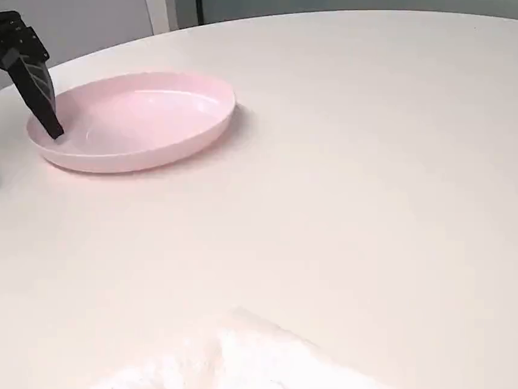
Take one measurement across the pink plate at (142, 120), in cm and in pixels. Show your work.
Real size ≈ 18.3 cm
Edges: (30, 139), (234, 105)
Size in pixels = √((234 - 30)² + (139 - 105)²) = 207 px
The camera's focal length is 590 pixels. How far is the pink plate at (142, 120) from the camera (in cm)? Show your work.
Distance from the camera = focal length · real size / size in pixels = 590 · 18.3 / 207 = 52.2 cm
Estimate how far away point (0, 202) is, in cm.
44.0
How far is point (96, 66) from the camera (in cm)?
67.9
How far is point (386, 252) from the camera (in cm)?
36.7
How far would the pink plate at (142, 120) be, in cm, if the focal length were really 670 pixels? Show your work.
Distance from the camera = focal length · real size / size in pixels = 670 · 18.3 / 207 = 59.2 cm
